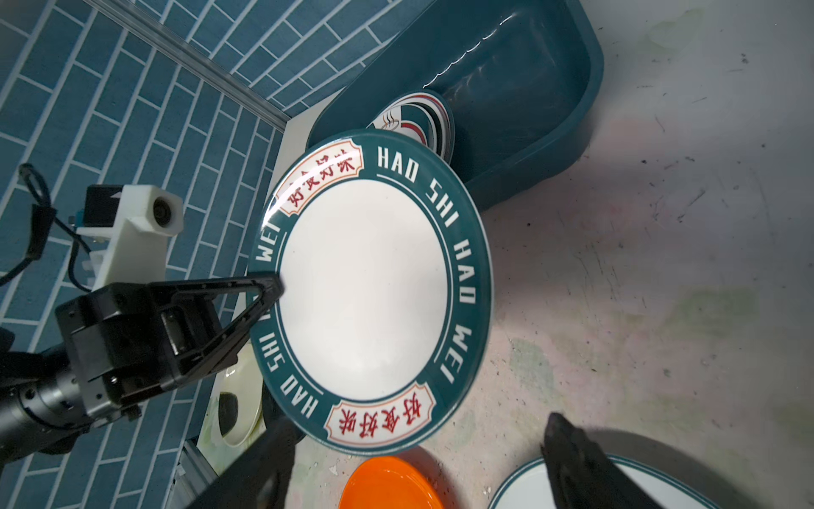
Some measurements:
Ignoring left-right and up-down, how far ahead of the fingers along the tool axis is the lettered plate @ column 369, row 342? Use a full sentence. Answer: The lettered plate @ column 369, row 342 lies ahead of the gripper tips, along the gripper axis, by 3.1 inches.
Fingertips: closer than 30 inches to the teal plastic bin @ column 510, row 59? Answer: yep
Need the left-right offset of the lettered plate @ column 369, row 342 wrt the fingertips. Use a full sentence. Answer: The TCP must translate sideways to align with the lettered plate @ column 369, row 342, by 1.0 inches to the left.
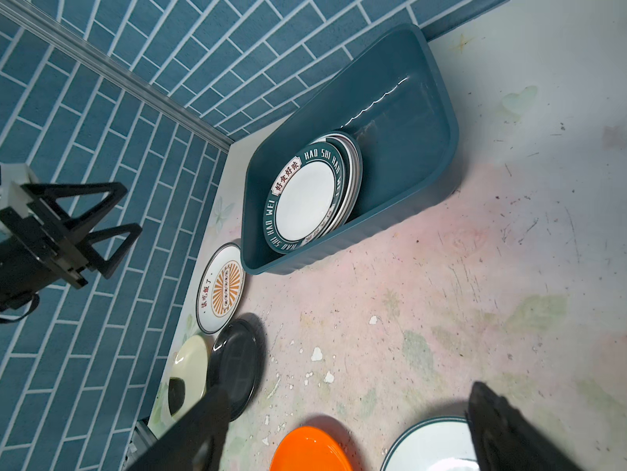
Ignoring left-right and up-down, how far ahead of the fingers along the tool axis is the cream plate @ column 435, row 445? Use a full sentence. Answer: The cream plate @ column 435, row 445 lies ahead of the gripper tips, along the gripper axis, by 3.0 inches.
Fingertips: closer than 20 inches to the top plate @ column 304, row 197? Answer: yep
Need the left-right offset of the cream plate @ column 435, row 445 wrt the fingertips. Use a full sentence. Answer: The TCP must translate sideways to align with the cream plate @ column 435, row 445, by 3.4 inches to the right.
